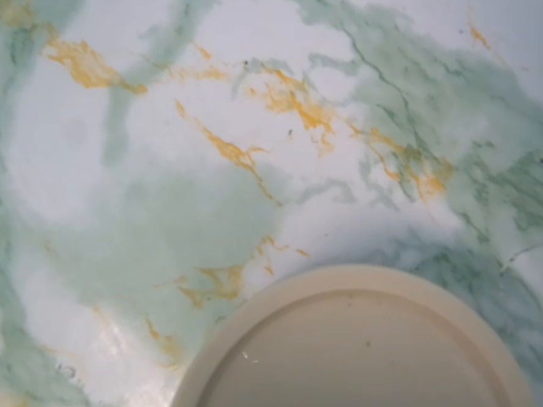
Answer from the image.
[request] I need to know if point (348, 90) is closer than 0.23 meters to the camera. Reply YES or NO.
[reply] YES
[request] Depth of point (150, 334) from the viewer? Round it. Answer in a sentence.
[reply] Point (150, 334) appears at a camera distance of 0.12 meters.
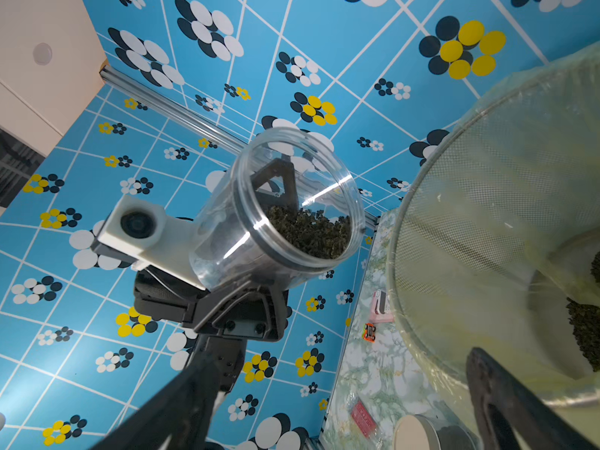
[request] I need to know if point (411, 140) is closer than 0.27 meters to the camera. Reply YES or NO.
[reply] NO
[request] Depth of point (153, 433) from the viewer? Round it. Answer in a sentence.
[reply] Point (153, 433) appears at a camera distance of 0.08 meters.
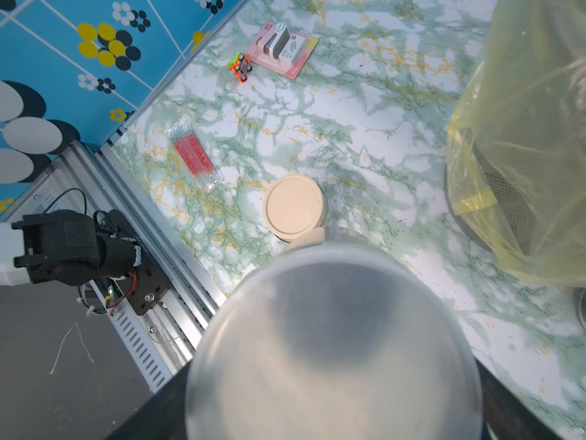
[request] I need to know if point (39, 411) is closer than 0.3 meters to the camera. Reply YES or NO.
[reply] NO
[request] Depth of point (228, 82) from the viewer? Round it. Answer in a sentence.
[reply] Point (228, 82) appears at a camera distance of 0.52 meters.
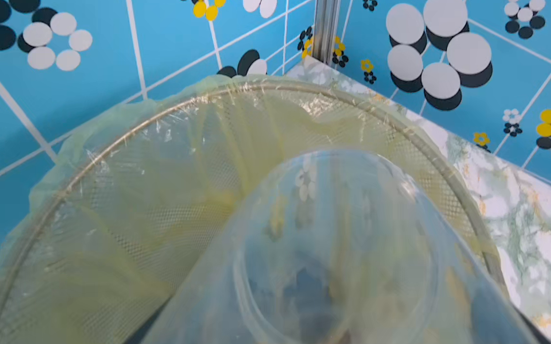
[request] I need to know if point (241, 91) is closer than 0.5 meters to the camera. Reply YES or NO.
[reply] YES
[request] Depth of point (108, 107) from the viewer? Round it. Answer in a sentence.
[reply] Point (108, 107) appears at a camera distance of 0.40 meters.
